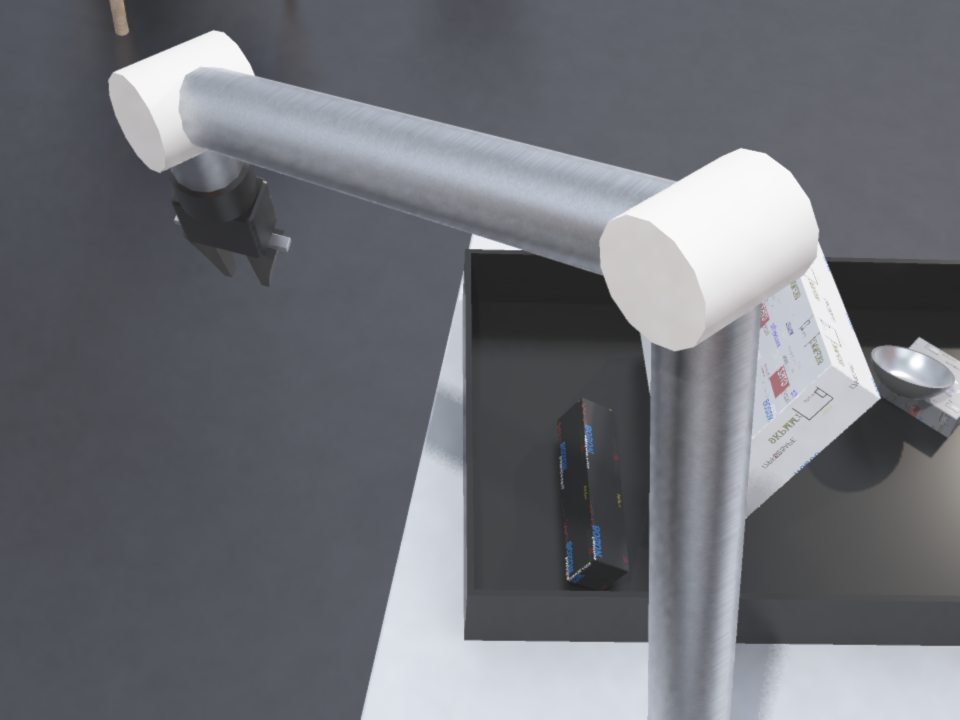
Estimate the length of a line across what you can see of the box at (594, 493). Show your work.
Actual size ≈ 5.4 cm
Opposite edges: (562, 496), (621, 492)
Size in the image = √((621 − 562)² + (496 − 492)²) = 59 px
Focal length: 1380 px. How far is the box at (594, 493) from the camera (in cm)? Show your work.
Distance = focal length × actual size / size in the image = 1380 × 5.4 / 59 = 126.3 cm
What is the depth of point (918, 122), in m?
2.882
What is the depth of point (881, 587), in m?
1.236
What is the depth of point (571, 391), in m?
1.368
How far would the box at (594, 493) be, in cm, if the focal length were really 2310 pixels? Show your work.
Distance = focal length × actual size / size in the image = 2310 × 5.4 / 59 = 211.4 cm
